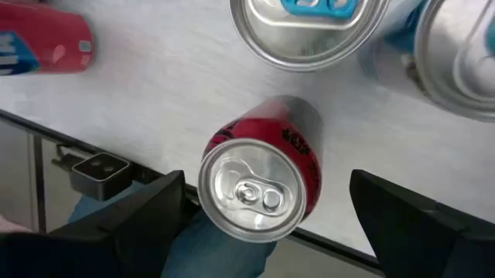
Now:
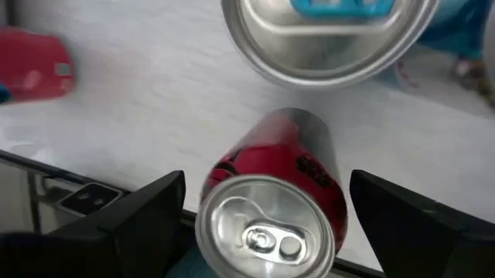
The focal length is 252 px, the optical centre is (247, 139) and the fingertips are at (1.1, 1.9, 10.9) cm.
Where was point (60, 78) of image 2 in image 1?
[82, 54]
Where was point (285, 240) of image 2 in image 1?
[267, 194]
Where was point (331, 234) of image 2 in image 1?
[304, 192]
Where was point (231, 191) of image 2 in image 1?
[228, 152]
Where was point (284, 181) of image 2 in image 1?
[270, 145]
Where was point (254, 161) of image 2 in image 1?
[248, 128]
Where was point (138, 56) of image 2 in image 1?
[154, 39]
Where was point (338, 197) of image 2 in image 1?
[314, 164]
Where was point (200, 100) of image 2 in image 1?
[208, 83]
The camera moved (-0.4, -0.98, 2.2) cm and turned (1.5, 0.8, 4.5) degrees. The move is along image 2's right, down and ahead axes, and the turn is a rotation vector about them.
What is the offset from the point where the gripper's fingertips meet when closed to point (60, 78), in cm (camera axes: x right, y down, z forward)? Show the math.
Match in image 1: (82, 54)
Lens distortion: small
Without the rotation = (82, 54) rotated by (-1.5, -0.8, -4.5) degrees = (72, 74)
Shift in x = 72 − 60 = 12 px
Pixels from centre = 72 − 247 = -175 px
Depth = (focal length × move right − pixels from centre × move ahead) ÷ shift = (252 × (-0.4) − (-175) × 2.2) ÷ 12 = (-100.8 − (-385)) ÷ 12 = 284.2 ÷ 12 = 23.7 cm
Right of the camera ≈ -17.8 cm
Down from the camera ≈ -5.8 cm
Offset = (right, down, depth) − fingertips = (-17.8, -5.8, 23.7) − (1.1, 1.9, 10.9) = (-18.9, -7.7, 12.8) cm
Between the fingers? no
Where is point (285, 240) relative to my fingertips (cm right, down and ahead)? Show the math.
Match in image 1: (267, 194)
Lens distortion: small
Without the rotation = (267, 194) rotated by (-1.5, -0.8, -4.5) degrees = (268, 199)
Shift in y = 199 − 240 = -41 px
Pixels from centre = 199 − 139 = 60 px
Depth = (focal length × move down − pixels from centre × move ahead) ÷ shift = (252 × (-0.98) − 60 × 2.2) ÷ (-41) = (-246.96 − 132) ÷ (-41) = -378.96 ÷ (-41) = 9.2 cm
Right of the camera = (x − centre x) × depth ÷ focal length = (285 − 247) × 9.2 ÷ 252 = 1.4 cm
Down from the camera = (y − centre y) × depth ÷ focal length = (240 − 139) × 9.2 ÷ 252 = 3.7 cm
Offset = (right, down, depth) − fingertips = (1.4, 3.7, 9.2) − (1.1, 1.9, 10.9) = (0.3, 1.8, -1.7) cm
Between the fingers? maybe
